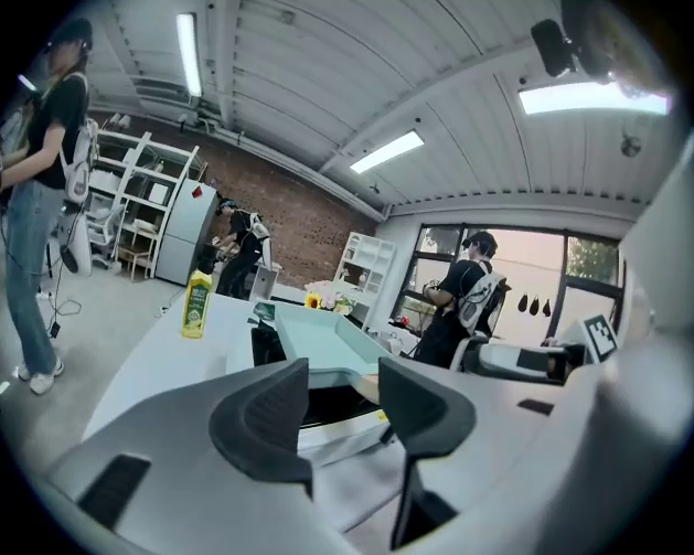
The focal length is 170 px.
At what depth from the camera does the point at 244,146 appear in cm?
230.0

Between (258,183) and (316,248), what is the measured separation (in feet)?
5.83

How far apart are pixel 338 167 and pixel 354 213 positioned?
3.925 feet

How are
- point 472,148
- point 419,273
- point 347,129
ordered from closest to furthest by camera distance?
point 472,148
point 347,129
point 419,273

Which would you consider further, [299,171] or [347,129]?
[299,171]

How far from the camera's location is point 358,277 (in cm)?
369.4

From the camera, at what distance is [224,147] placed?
7.339 ft

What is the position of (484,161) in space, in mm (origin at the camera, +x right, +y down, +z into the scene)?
(1815, -1528, 1555)

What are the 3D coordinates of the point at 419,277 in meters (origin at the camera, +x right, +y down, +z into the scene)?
(1.519, 0.000, 3.320)

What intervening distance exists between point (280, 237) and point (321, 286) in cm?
290.7

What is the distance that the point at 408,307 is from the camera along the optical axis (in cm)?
328.5

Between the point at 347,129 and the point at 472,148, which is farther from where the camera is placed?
the point at 347,129

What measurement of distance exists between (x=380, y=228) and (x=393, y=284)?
1.66 meters

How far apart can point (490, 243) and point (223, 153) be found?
4.13 meters

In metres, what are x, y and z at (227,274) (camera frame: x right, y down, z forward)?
(-1.508, -0.042, 1.853)

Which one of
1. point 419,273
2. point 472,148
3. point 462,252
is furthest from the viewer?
point 419,273

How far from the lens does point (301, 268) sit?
351.6cm

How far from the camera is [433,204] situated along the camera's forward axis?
2973mm

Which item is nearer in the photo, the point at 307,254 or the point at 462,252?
the point at 462,252

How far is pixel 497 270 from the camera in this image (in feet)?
7.00

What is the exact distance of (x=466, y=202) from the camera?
2.39m

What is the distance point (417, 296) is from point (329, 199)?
2834 millimetres

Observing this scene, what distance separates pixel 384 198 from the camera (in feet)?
12.05
